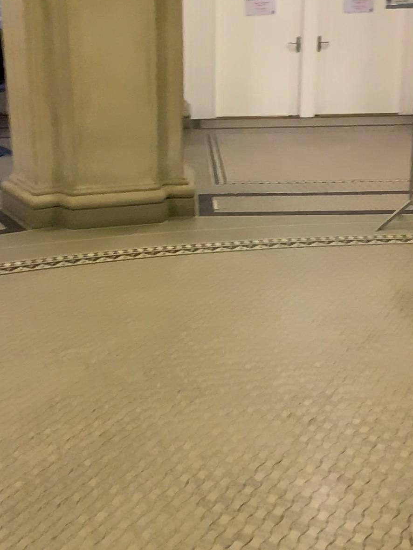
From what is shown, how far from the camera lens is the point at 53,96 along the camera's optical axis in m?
4.84

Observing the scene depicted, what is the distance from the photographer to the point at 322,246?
4596 millimetres

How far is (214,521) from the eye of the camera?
7.09 ft

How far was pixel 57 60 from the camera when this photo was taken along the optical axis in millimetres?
4775

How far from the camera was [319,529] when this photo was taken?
2135mm

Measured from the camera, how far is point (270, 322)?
3.51m

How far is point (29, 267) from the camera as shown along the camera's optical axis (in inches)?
168

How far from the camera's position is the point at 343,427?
8.64 ft

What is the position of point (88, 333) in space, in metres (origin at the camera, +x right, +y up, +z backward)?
(-0.54, -0.27, -3.40)

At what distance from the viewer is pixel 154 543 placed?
81.7 inches

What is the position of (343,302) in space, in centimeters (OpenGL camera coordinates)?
(68, -13, -375)

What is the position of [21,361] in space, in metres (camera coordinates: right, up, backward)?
(-0.78, -0.36, -3.12)

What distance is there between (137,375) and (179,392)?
0.75ft
